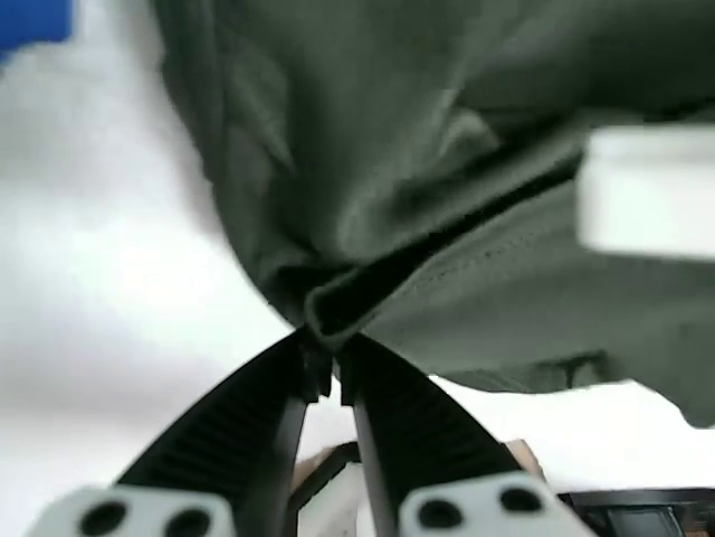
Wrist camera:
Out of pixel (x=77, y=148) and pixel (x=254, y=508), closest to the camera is pixel (x=254, y=508).
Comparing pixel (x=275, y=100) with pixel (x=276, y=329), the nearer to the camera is pixel (x=275, y=100).
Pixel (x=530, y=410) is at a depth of 193 millimeters.
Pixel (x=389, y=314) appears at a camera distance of 150 millimeters.
